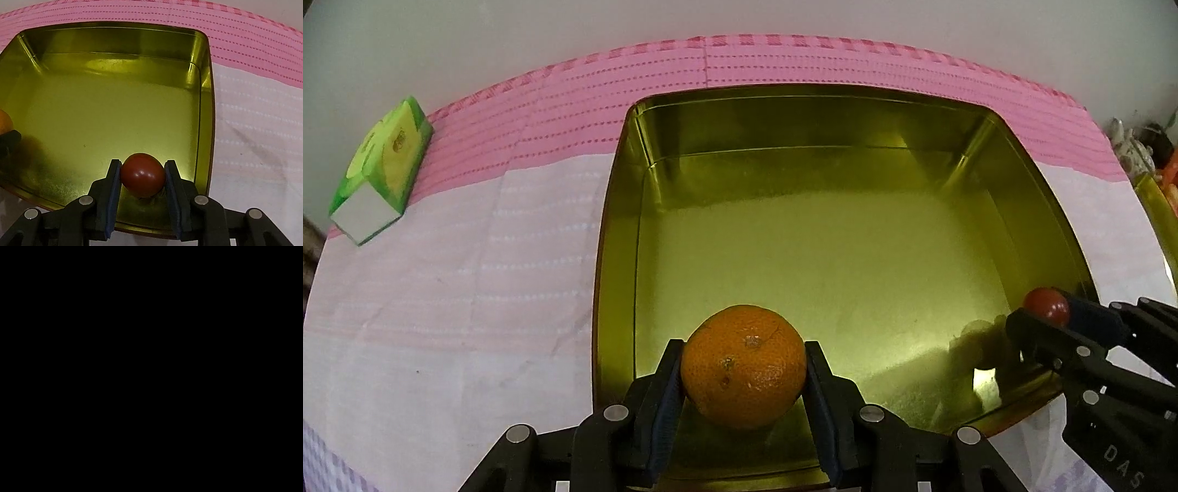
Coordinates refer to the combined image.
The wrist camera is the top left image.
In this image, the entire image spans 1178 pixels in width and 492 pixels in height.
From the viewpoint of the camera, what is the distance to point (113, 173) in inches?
3.97

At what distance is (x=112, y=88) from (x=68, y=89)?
0.052 m

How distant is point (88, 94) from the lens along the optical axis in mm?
187

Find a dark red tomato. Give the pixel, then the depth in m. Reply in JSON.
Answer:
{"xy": [143, 177], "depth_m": 0.103}

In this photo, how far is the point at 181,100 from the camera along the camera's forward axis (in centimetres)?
18.2

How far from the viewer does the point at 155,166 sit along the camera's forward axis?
0.108 meters

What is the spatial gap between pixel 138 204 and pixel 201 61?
147mm

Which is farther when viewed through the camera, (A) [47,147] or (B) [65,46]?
(B) [65,46]

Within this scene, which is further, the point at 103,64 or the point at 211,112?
the point at 103,64

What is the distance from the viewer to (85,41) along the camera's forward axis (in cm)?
19.4

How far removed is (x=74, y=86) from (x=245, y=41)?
0.241 meters

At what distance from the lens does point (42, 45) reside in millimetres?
200

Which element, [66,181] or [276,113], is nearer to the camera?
[66,181]

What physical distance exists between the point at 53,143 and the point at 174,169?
0.121 meters

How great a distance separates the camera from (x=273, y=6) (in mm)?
233

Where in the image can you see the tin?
(206, 110)

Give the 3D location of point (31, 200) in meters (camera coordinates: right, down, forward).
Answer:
(-0.084, 0.056, 0.102)

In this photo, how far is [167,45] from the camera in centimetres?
18.2

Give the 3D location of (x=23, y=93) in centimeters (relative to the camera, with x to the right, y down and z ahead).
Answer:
(-16.0, -3.6, 18.9)
